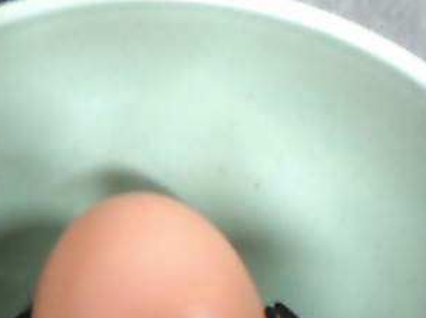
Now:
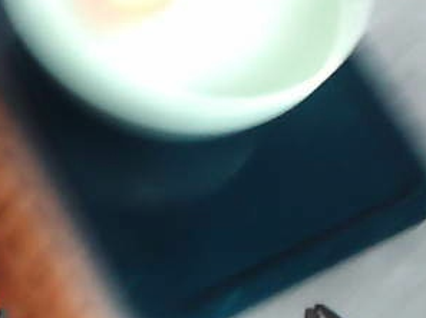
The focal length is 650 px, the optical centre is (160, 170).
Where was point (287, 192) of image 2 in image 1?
out of view
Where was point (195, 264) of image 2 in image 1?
out of view
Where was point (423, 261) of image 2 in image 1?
out of view
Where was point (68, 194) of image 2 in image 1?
out of view
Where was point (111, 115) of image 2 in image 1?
out of view
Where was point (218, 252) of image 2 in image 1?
out of view
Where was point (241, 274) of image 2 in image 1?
out of view
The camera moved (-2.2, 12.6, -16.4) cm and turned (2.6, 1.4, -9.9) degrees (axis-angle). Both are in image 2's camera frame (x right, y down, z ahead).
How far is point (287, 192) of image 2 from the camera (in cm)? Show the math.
In image 1: out of view, so can't triangulate
Depth by eye ≈ 29.4 cm
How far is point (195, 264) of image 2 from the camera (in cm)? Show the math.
In image 1: out of view, so can't triangulate
Depth by eye ≈ 27.4 cm
